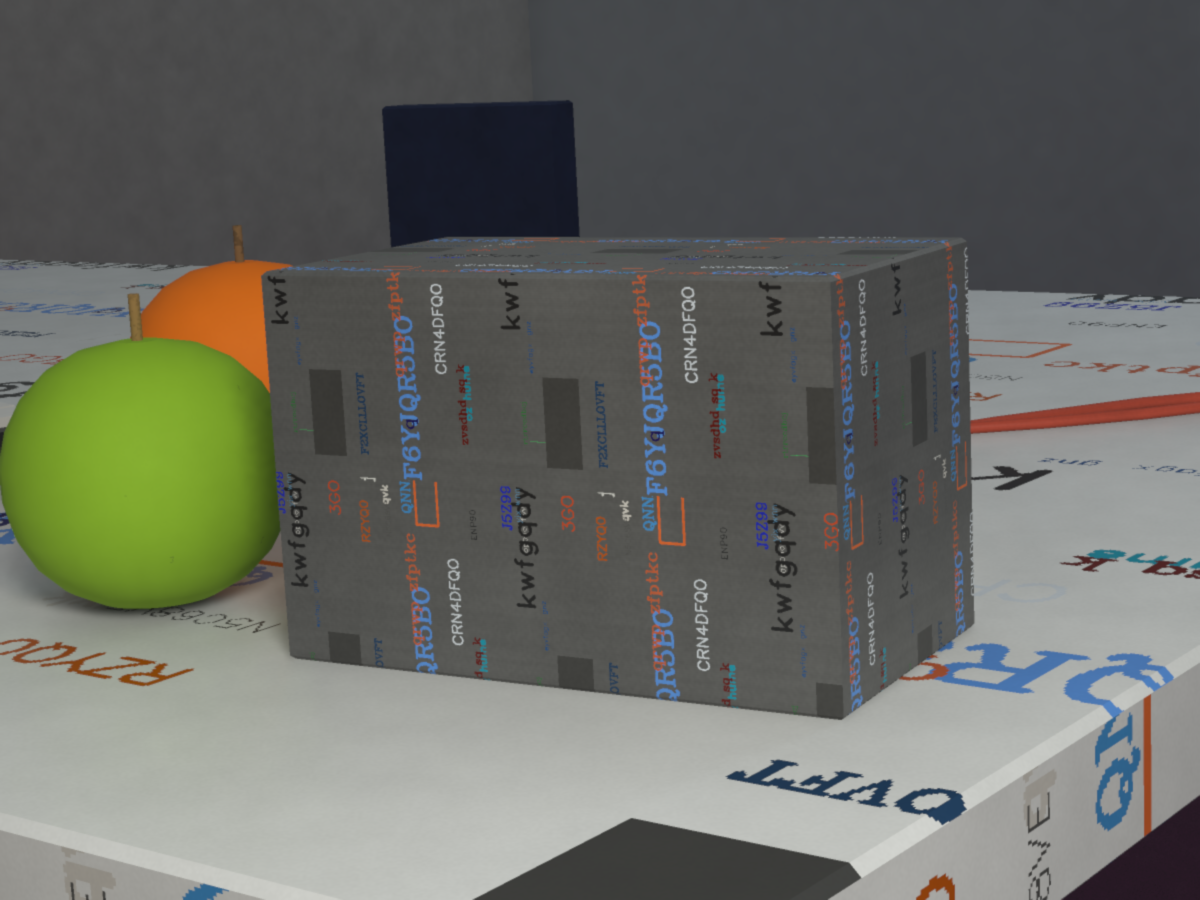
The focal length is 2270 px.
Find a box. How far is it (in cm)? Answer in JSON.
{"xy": [628, 462], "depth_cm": 40.7}
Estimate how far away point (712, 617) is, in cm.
40.5
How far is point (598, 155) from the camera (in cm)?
526.7
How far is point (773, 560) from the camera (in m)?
0.397
